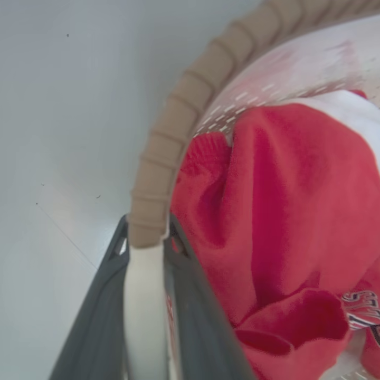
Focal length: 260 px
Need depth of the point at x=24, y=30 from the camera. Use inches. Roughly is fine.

8 in.

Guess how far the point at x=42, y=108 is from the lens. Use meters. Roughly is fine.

The point at x=42, y=108 sits about 0.21 m away.

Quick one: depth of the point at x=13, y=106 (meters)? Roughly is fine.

The point at x=13, y=106 sits about 0.20 m away.

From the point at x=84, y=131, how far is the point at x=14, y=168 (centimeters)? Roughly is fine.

About 7 cm apart.

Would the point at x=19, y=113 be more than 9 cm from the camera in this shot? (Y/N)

Y

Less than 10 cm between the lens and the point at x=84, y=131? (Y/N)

N

